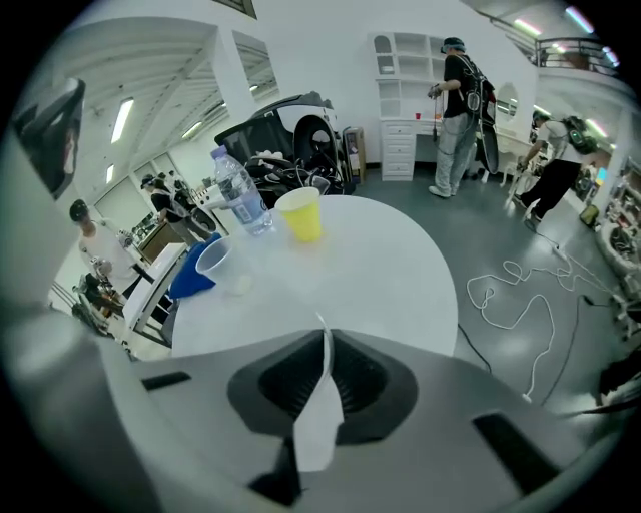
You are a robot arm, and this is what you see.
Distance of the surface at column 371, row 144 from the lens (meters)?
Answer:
1.86
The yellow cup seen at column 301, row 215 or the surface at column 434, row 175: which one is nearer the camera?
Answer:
yellow cup seen at column 301, row 215
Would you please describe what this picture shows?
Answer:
A fisheye view from a gripper shows a round white table with a bottle and cups on it, in a large bright room where several people are standing among furniture and equipment.
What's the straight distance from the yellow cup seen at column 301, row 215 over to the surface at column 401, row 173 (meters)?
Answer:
1.99
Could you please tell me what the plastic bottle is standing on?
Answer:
The plastic bottle is standing on the round white table.
